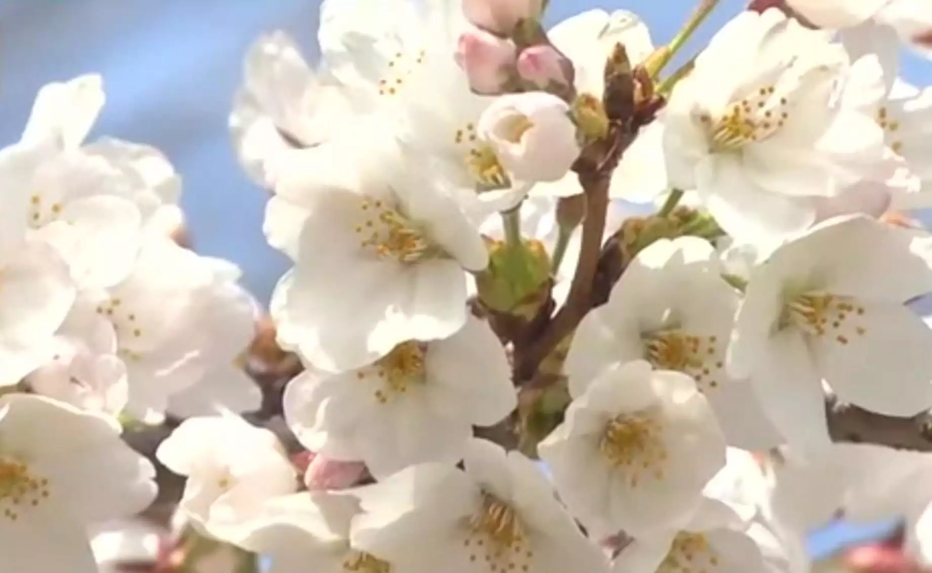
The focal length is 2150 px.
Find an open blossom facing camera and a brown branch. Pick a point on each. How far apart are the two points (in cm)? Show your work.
Open blossom facing camera: at (373, 254), depth ~ 31.5 cm
Brown branch: at (580, 277), depth ~ 30.7 cm
Offset across the image ~ 3.0 cm
Depth offset = 31.5 - 30.7 = 0.8 cm
Distance = sqrt(offset across the image**2 + depth offset**2) = sqrt(3.0**2 + 0.8**2) = 3.1 cm
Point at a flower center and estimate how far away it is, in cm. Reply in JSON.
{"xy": [747, 121], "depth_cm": 31.2}
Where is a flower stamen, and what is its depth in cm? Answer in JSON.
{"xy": [825, 317], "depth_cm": 31.4}
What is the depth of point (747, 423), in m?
0.300
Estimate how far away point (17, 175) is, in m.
0.307
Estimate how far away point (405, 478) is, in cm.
29.9
